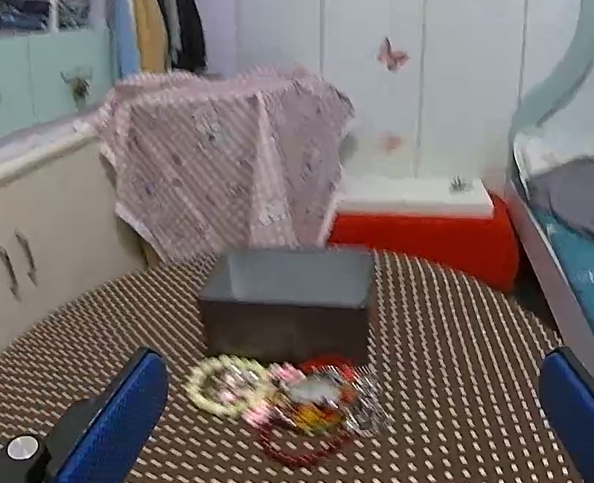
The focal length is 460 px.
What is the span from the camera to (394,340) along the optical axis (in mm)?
406

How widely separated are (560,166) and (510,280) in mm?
459

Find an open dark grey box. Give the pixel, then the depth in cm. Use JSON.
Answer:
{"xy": [289, 307], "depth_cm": 35.8}

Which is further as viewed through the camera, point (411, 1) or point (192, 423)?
point (411, 1)

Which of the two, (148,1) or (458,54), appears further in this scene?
(458,54)

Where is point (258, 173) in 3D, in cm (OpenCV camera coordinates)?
(-9.6, -16.8, 112.8)

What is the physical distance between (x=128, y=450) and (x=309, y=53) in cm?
180.4

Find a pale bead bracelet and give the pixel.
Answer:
[228, 385]

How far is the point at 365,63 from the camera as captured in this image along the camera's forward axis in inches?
66.22

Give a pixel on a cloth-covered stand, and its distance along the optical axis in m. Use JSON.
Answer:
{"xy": [220, 170], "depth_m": 1.184}

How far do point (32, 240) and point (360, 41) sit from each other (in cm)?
135.2

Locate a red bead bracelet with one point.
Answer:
(297, 444)

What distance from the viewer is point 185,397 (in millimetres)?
357

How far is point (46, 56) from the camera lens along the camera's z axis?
1.012 m

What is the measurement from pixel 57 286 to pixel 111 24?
80.8cm

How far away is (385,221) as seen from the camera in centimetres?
155.8

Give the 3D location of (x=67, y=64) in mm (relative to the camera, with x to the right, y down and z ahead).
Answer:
(-653, -478, 1098)

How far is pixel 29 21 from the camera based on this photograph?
0.933m

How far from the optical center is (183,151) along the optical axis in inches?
47.22

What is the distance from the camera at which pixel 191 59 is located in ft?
5.215

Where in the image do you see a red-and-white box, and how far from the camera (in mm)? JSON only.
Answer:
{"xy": [420, 222], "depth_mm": 1532}

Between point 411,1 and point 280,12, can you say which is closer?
point 411,1
